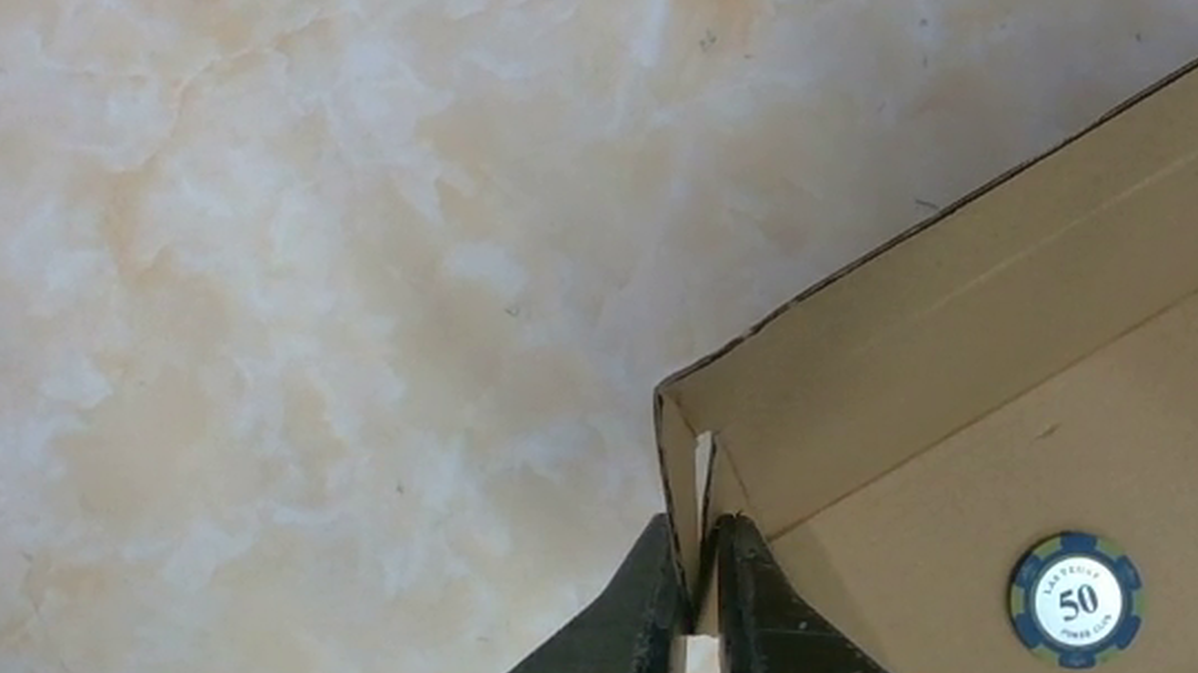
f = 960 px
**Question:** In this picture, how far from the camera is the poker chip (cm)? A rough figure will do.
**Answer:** 28 centimeters

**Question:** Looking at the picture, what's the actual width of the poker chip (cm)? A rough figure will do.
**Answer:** 4 centimeters

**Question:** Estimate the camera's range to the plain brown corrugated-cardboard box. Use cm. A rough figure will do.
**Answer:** 29 centimeters

